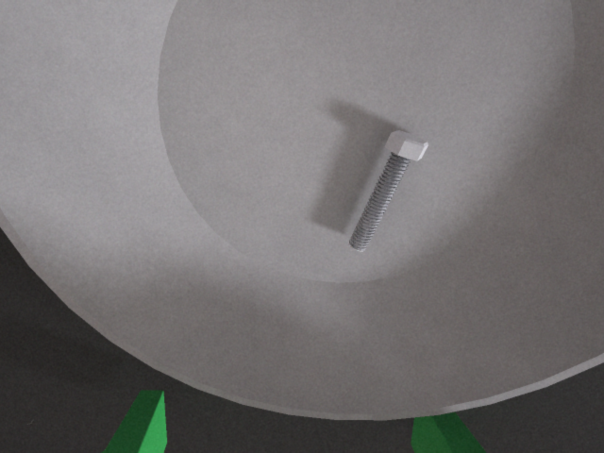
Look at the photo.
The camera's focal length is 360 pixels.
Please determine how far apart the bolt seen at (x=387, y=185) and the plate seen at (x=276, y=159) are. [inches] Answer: approx. 1.1 in
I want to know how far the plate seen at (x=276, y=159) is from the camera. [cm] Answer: approx. 8.9 cm
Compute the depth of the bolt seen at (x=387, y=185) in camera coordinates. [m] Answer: approx. 0.087 m
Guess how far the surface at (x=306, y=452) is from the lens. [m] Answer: approx. 0.159 m
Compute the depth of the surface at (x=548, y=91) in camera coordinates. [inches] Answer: approx. 3.3 in
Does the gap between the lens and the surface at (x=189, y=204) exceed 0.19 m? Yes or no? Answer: no
